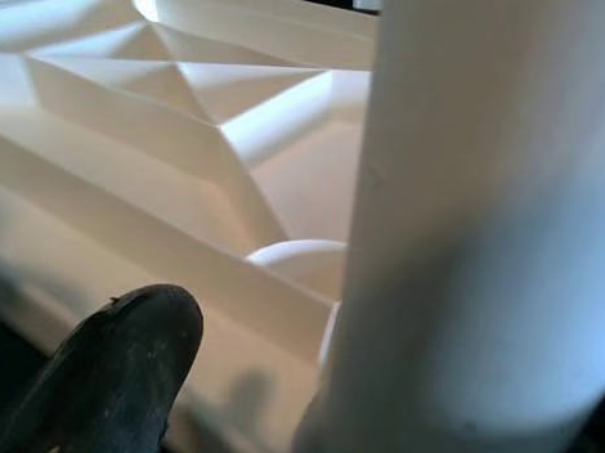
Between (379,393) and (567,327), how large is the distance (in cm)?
2.3

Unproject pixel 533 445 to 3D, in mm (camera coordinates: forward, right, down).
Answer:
(64, 30, 28)

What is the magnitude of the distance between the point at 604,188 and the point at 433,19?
0.02 metres

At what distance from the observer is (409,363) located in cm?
5.9

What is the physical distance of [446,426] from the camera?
6.1cm

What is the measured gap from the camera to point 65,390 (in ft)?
0.21

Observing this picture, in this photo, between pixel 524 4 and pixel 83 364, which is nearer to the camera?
pixel 524 4

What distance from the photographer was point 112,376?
69 mm

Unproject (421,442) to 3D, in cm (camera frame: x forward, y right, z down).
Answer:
(6.3, 1.5, 2.7)

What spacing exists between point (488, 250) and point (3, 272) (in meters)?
0.18

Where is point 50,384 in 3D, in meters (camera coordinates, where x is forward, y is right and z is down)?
(0.066, -0.032, 0.020)

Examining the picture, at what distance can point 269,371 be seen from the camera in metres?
0.14

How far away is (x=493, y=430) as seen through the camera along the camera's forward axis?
2.40 inches

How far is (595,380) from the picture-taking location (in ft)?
0.20

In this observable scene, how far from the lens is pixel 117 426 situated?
0.07m

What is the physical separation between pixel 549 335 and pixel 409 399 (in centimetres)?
1.7

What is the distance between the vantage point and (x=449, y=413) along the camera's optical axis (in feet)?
0.20
